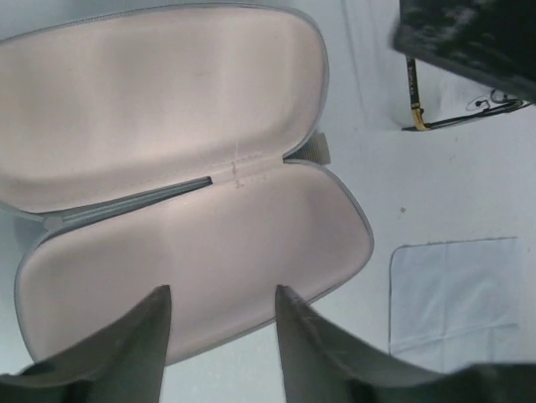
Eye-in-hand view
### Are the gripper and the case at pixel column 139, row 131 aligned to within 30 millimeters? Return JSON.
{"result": false}

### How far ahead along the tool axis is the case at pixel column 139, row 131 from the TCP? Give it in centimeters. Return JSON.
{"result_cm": 9.2}

